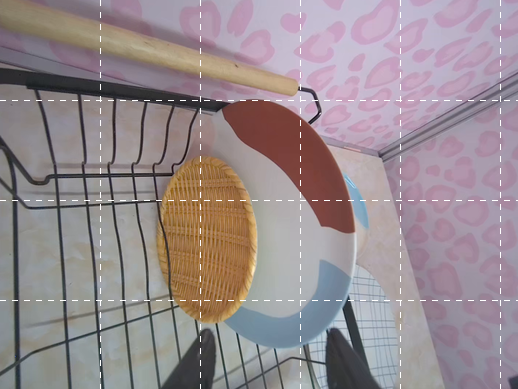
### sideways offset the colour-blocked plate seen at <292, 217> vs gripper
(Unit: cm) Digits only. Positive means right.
+2.5

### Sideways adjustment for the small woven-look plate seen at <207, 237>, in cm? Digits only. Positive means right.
-7.1

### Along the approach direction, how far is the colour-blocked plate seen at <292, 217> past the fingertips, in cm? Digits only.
14.6

